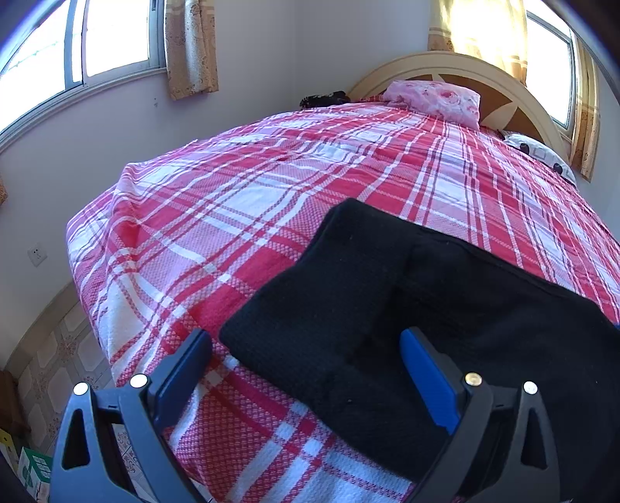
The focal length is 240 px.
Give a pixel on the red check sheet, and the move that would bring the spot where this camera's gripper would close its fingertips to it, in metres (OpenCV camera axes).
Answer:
[194,271], offset (-0.072, -0.030, 0.016)

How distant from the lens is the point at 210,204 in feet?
0.673

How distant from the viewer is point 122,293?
0.405 feet

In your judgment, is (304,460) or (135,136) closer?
(304,460)

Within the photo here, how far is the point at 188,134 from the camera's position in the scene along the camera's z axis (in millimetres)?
1089

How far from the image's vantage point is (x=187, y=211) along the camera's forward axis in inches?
7.81

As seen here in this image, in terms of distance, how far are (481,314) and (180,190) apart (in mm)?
284

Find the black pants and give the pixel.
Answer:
[407, 310]

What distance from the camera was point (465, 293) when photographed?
4.25 inches

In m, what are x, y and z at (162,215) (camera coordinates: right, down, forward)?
(-0.135, -0.046, 0.196)

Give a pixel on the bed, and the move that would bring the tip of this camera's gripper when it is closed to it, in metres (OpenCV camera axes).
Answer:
(233,201), offset (-0.065, -0.092, 0.078)

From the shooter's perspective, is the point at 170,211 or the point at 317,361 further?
the point at 170,211

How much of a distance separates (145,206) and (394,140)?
0.424 metres

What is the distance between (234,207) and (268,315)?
134mm

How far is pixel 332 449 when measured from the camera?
0.252ft

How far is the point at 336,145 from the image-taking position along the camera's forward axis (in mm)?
338

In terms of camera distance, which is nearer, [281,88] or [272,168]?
[272,168]

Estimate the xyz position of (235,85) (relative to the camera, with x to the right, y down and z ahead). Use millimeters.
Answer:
(-434, -1145, 1160)

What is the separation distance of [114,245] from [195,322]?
10.9 centimetres

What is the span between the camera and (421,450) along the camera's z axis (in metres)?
0.055
